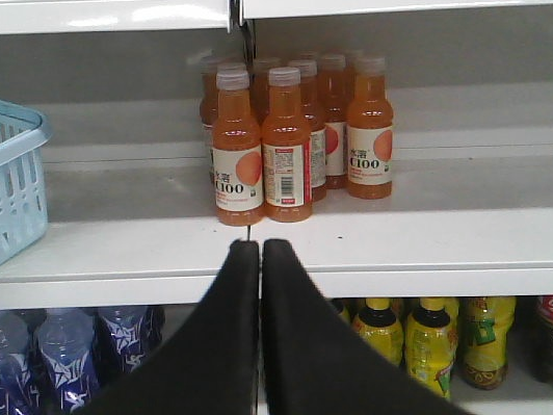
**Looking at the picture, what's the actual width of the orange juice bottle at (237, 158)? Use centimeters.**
~5.8 cm

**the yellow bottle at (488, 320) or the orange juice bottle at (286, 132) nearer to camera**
the orange juice bottle

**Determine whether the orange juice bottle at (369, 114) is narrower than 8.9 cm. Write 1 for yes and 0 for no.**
1

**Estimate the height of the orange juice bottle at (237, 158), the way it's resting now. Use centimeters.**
~19.0 cm

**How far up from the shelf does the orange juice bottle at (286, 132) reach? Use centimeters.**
~18.9 cm

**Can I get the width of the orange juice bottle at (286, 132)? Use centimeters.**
~5.7 cm

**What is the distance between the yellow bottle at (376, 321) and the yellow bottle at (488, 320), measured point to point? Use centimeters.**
~18.5 cm

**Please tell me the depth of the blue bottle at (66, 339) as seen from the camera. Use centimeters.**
~67.6 cm

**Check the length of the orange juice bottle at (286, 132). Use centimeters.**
~19.7 cm

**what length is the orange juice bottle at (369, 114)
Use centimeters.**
~19.4 cm

